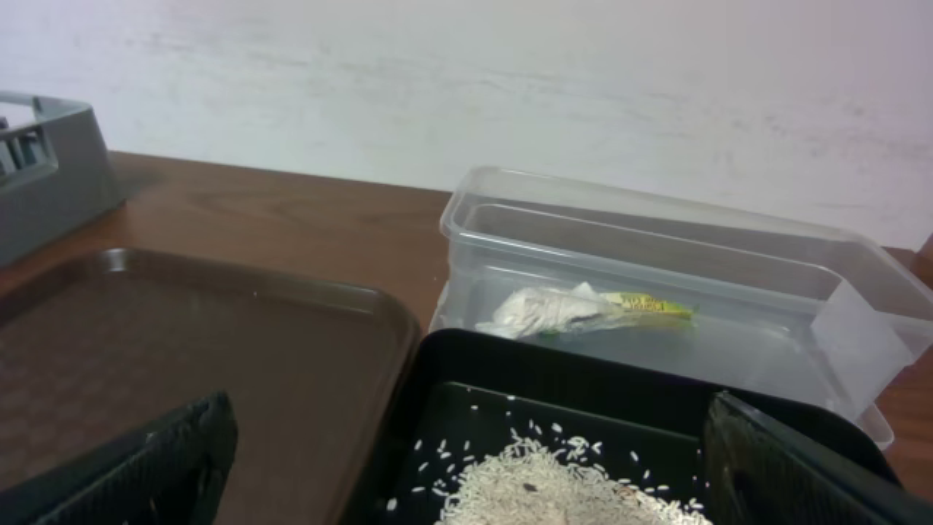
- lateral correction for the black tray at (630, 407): right
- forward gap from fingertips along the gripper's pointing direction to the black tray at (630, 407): 16.8 cm
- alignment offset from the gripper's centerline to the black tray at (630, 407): 10.8 cm to the right; 14.4 cm down
